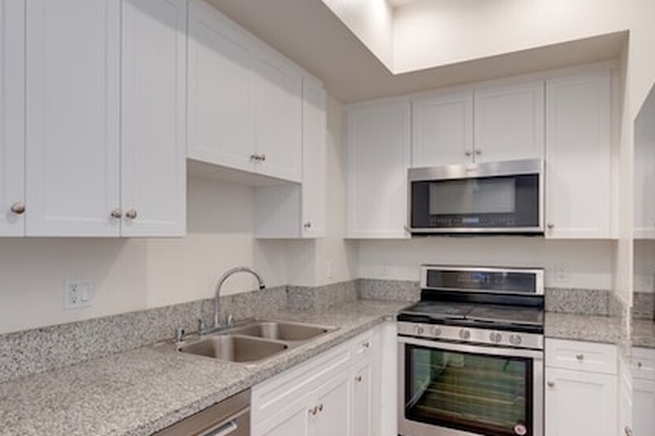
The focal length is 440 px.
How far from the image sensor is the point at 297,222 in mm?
2566

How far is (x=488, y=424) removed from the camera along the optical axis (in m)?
2.54

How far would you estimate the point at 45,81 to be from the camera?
1.17 m

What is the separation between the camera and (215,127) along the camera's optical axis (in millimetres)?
1835

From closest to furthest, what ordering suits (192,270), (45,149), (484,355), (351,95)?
(45,149), (192,270), (484,355), (351,95)

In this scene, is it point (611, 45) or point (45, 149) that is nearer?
point (45, 149)

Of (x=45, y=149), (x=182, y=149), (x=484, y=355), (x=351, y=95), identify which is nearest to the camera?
(x=45, y=149)

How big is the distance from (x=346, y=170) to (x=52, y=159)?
238cm

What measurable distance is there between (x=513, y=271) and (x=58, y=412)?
2.74m

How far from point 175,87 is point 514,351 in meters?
2.15

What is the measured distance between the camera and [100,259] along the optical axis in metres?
1.66

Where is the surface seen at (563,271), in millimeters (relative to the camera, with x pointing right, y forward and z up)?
(1491, 3005, -348)

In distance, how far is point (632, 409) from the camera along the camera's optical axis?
1.54 m

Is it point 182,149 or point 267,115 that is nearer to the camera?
point 182,149

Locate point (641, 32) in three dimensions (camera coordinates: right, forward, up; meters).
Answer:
(1.47, 2.30, 0.87)

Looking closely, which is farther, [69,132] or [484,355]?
[484,355]

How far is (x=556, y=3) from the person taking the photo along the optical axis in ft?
8.08

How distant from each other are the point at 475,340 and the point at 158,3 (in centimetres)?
226

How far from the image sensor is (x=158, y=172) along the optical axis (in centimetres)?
155

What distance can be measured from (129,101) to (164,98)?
17 centimetres

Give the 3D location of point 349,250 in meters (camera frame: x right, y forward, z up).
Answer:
(0.15, 3.42, -0.25)

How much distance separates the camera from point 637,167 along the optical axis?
1590mm

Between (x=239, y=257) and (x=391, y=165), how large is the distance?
52.5 inches
